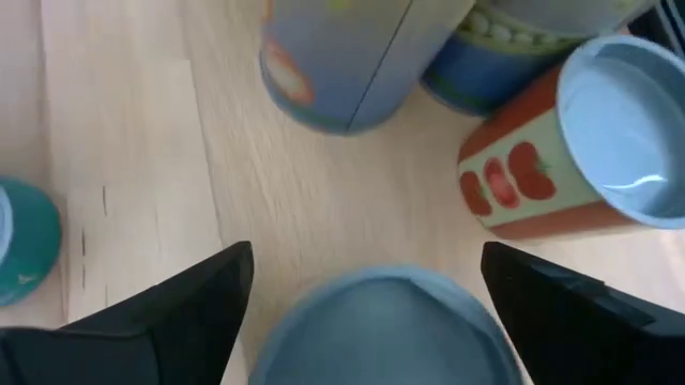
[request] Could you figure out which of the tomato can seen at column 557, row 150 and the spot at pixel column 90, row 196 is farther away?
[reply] The spot at pixel column 90, row 196
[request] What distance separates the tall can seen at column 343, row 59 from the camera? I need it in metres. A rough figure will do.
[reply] 0.10 meters
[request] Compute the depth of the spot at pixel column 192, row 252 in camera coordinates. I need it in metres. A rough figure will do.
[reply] 0.17 meters
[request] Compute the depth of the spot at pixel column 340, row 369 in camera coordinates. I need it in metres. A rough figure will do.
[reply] 0.12 meters
